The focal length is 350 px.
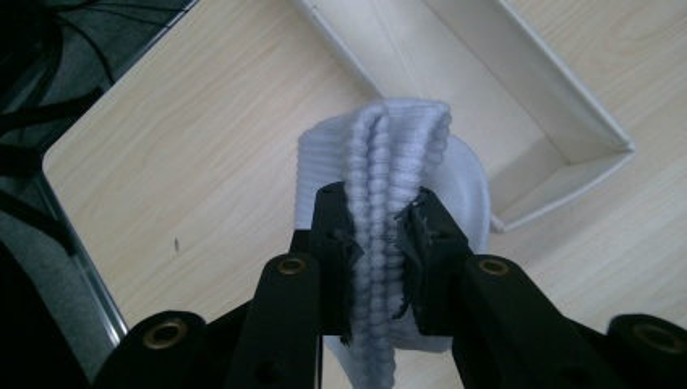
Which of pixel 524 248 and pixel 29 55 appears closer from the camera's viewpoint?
pixel 524 248

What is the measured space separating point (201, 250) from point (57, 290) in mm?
1168

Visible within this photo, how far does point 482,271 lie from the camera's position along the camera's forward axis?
7.1 cm

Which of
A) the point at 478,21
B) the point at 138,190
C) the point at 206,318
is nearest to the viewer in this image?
the point at 478,21

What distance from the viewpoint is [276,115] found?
385 millimetres

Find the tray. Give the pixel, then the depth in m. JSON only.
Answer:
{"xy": [559, 162], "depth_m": 0.310}

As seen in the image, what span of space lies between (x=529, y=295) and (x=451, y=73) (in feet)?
1.04

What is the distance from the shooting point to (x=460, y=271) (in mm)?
79

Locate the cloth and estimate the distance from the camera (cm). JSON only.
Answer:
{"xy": [389, 162], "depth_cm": 10.6}

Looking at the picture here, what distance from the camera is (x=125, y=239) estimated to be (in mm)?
423

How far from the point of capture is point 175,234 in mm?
406

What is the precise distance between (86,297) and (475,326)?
144.2 cm

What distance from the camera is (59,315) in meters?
1.18

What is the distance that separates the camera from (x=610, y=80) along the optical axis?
314mm

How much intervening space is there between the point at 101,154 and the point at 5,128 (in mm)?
1030

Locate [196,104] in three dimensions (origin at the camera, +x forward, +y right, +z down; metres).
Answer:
(0.409, -0.171, -0.105)

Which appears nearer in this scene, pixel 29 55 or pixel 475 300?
pixel 475 300

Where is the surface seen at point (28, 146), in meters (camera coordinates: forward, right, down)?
(1.259, -1.138, -0.174)

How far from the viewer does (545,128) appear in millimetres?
310
